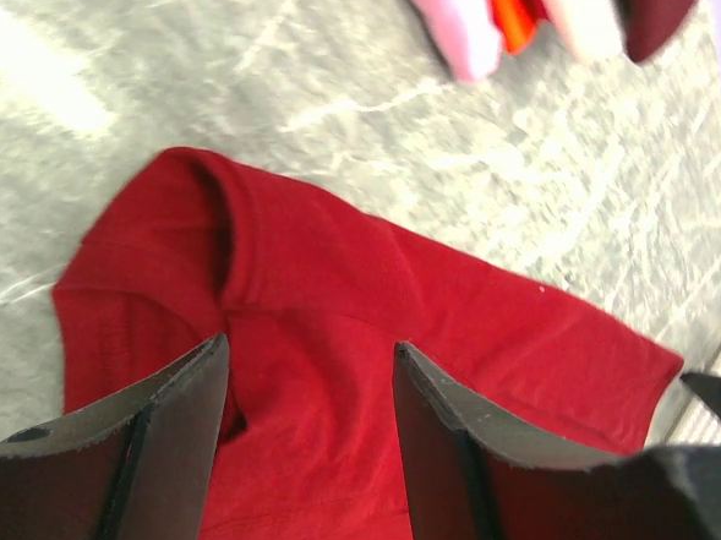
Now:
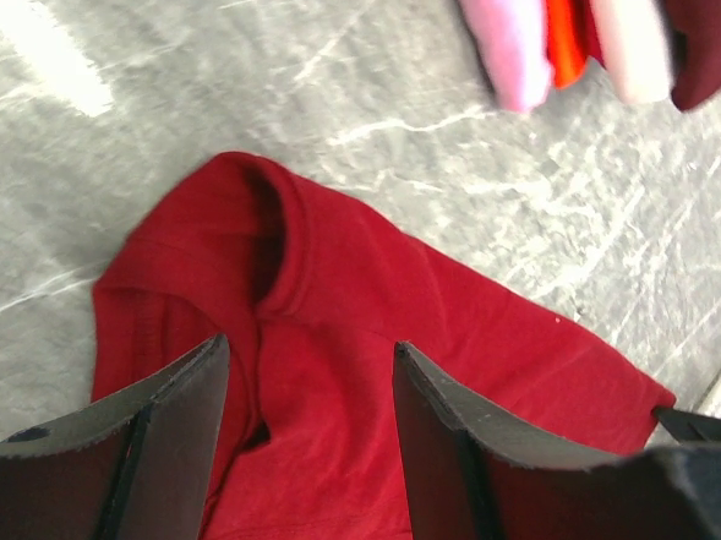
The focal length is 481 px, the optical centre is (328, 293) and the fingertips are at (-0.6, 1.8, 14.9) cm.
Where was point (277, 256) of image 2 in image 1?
[229, 246]
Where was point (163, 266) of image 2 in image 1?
[120, 265]
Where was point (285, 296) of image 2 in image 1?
[243, 286]
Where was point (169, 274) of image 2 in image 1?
[127, 273]
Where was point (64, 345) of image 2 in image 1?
[31, 351]
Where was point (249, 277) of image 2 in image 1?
[208, 269]
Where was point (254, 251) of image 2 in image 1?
[210, 243]
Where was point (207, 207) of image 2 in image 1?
[157, 204]
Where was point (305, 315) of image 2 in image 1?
[267, 302]
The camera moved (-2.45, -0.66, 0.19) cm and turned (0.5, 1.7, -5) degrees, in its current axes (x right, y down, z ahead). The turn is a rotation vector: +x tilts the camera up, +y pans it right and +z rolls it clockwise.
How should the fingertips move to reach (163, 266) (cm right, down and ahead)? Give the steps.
Match in image 1: (120, 265)
Lens distortion: small
Corrected for the turn = (120, 265) rotated by (-0.5, -1.7, 5) degrees = (106, 250)
Parallax in x = 106 − 163 = -57 px
Pixels from centre = 106 − 328 = -222 px
Depth = (focal length × move right − pixels from centre × move ahead) ÷ parallax = (481 × (-2.45) − (-222) × 0.19) ÷ (-57) = (-1178.45 − (-42.18)) ÷ (-57) = -1136.27 ÷ (-57) = 19.9 cm
Right of the camera = (x − centre x) × depth ÷ focal length = (163 − 328) × 19.9 ÷ 481 = -6.8 cm
Down from the camera = (y − centre y) × depth ÷ focal length = (266 − 293) × 19.9 ÷ 481 = -1.1 cm
From the fingertips = (right, down, depth) − fingertips = (-6.8, -1.1, 19.9) − (-0.6, 1.8, 14.9) = (-6.2, -2.9, 5.0) cm
Would closing now pinch that exact spot? no
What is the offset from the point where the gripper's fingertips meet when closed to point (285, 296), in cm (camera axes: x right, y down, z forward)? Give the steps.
Match in image 1: (243, 286)
Lens distortion: small
Corrected for the turn = (243, 286) rotated by (-0.5, -1.7, 5) degrees = (229, 282)
Parallax in x = 229 − 285 = -56 px
Pixels from centre = 229 − 328 = -99 px
Depth = (focal length × move right − pixels from centre × move ahead) ÷ parallax = (481 × (-2.45) − (-99) × 0.19) ÷ (-56) = (-1178.45 − (-18.81)) ÷ (-56) = -1159.64 ÷ (-56) = 20.7 cm
Right of the camera = (x − centre x) × depth ÷ focal length = (285 − 328) × 20.7 ÷ 481 = -1.9 cm
Down from the camera = (y − centre y) × depth ÷ focal length = (296 − 293) × 20.7 ÷ 481 = 0.1 cm
From the fingertips = (right, down, depth) − fingertips = (-1.9, 0.1, 20.7) − (-0.6, 1.8, 14.9) = (-1.3, -1.7, 5.8) cm
Would closing now pinch that exact spot? no
